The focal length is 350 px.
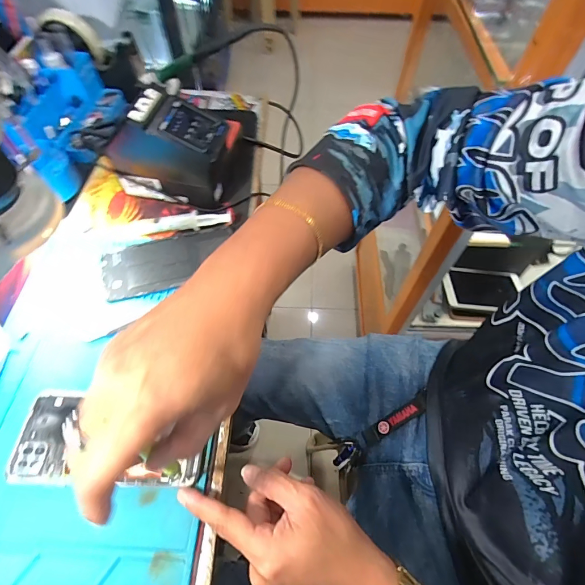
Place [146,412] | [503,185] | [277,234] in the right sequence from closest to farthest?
[146,412] → [277,234] → [503,185]

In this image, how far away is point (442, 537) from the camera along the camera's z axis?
38.3cm

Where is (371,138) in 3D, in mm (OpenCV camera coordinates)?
(63, -122, 279)

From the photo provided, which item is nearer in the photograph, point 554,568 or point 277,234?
point 277,234

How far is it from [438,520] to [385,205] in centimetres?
35.2

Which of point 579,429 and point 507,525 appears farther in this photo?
point 507,525

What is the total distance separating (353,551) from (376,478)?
0.191 m

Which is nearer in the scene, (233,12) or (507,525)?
(507,525)

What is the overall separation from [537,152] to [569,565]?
0.330 meters

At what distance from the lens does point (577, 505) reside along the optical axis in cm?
27.3

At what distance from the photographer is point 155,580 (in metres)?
0.262

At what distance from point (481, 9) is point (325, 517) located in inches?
26.41

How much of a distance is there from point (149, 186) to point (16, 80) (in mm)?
233

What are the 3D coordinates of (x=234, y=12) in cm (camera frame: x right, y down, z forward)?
(-34.0, -163.5, 208.4)

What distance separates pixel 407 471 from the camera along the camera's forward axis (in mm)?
424

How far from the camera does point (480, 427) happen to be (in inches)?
13.96

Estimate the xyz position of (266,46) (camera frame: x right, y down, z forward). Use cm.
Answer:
(-14.8, -144.1, 208.4)

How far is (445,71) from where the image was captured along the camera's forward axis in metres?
0.945

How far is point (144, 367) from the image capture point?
17.6 cm

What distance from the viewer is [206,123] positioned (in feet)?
1.355

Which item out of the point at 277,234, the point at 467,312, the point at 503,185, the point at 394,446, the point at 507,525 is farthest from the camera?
the point at 467,312

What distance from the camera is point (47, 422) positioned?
31.4cm

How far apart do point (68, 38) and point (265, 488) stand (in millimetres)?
623
